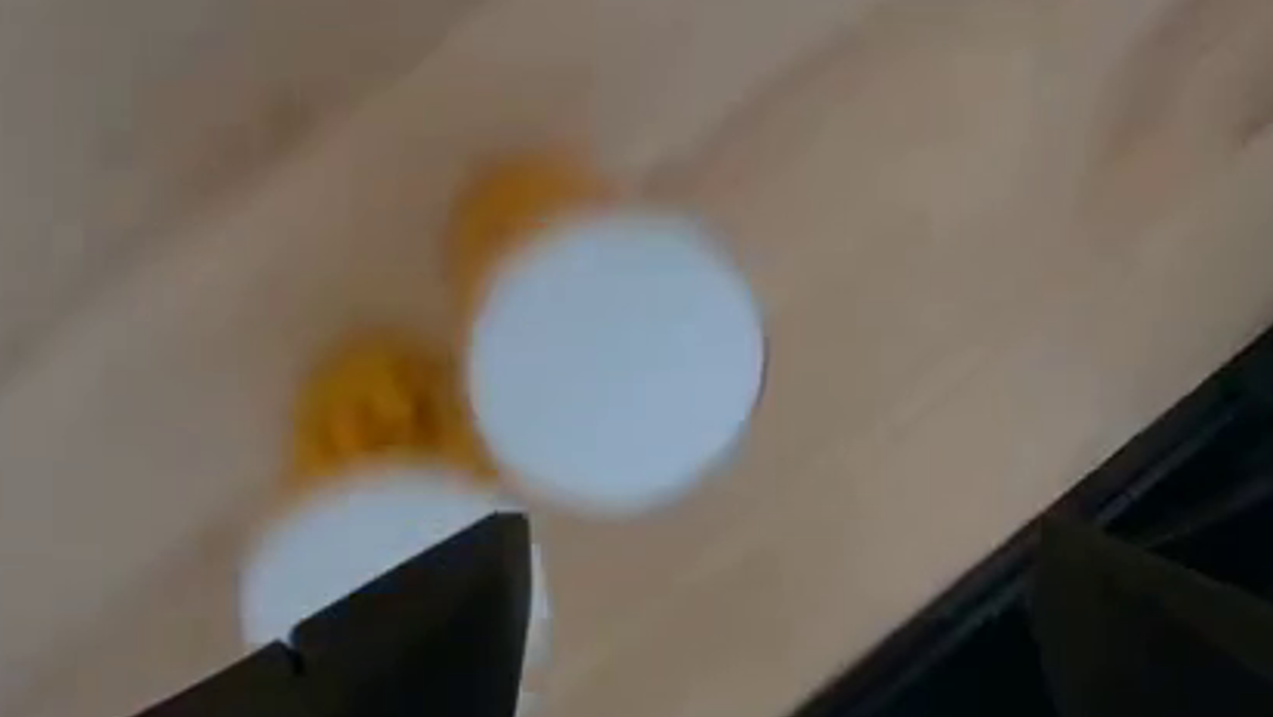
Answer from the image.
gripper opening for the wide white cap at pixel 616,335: 4.2 cm
